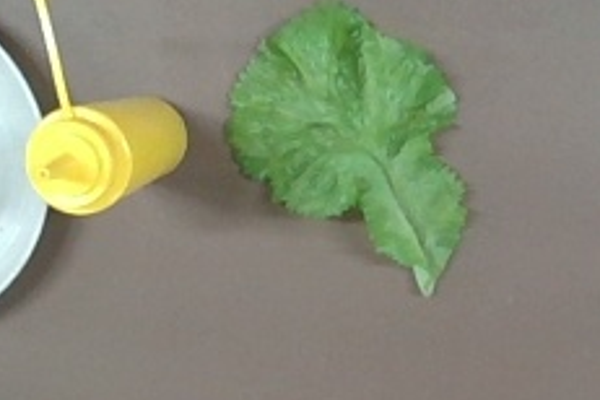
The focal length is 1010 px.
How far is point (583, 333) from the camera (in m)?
0.591
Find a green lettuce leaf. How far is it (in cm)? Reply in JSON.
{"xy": [338, 105], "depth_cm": 55.9}
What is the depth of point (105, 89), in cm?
57.6
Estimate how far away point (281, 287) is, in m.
0.592
